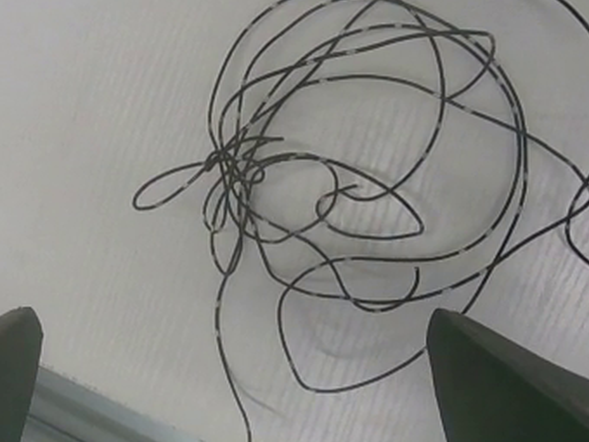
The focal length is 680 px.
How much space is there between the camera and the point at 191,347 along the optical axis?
321mm

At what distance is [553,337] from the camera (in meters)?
0.291

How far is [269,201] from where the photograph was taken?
12.34 inches

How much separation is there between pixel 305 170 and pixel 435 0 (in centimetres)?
9.0

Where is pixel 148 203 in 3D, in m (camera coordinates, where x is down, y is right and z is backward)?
(-0.009, -0.070, -0.324)

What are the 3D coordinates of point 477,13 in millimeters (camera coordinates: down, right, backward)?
(-88, 77, -296)

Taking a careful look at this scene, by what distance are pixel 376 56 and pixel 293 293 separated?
0.365 ft

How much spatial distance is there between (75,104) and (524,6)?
209mm

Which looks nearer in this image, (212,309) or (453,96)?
(453,96)

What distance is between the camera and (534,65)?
0.292m

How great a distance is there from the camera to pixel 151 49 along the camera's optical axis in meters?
0.324

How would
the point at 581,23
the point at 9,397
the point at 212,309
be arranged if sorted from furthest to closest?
the point at 212,309
the point at 581,23
the point at 9,397

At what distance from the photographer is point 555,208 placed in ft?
0.953

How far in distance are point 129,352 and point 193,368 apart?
0.034 meters

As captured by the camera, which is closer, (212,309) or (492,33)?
(492,33)

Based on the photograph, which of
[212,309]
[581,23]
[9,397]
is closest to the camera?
[9,397]

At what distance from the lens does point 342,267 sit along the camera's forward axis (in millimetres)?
307

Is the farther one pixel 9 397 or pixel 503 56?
pixel 503 56

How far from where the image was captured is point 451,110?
0.298 meters

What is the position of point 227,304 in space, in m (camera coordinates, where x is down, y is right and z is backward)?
(0.039, -0.031, -0.317)

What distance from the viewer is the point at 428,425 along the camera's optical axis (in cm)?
30.1

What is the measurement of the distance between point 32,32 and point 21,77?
0.075 ft

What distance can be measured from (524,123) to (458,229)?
0.050 meters
